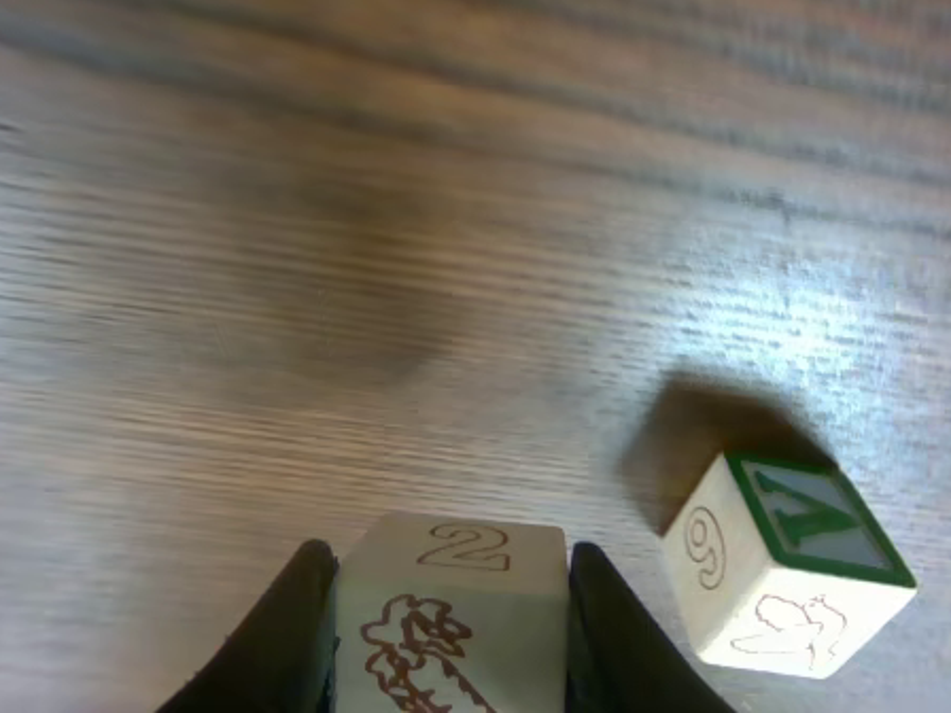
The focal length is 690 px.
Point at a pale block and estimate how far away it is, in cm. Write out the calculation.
Position in the image: (455, 586)
Endpoints: (338, 613), (567, 613)
Apparent size = 567 - 338 = 229 px
True size: about 2.6 cm
Distance from the camera = focal length * true size / apparent size = 690 * 2.6 / 229 = 7.8 cm
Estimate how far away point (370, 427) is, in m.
0.140
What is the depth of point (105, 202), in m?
0.113
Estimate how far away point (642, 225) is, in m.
0.116
